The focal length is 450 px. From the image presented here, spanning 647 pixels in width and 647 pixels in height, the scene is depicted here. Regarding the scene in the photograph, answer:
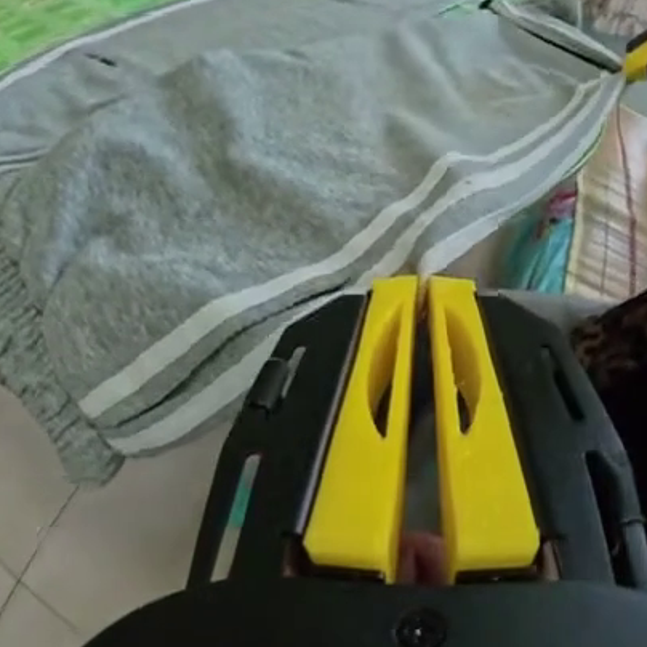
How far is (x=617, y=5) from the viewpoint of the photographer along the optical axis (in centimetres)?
153.7

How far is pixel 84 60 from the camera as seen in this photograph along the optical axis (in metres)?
0.436

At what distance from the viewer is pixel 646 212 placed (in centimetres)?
90.7

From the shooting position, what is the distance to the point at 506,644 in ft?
0.149

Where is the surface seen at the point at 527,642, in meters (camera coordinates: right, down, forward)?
(0.024, 0.041, 0.045)

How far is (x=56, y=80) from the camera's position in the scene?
16.07 inches

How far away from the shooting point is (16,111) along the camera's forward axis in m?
0.371

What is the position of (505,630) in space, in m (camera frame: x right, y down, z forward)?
(0.021, 0.040, 0.047)

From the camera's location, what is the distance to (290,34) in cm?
49.0

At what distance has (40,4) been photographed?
58.8cm

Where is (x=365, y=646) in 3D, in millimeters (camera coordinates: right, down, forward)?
(4, 41, 49)

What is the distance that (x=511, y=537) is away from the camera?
61 millimetres
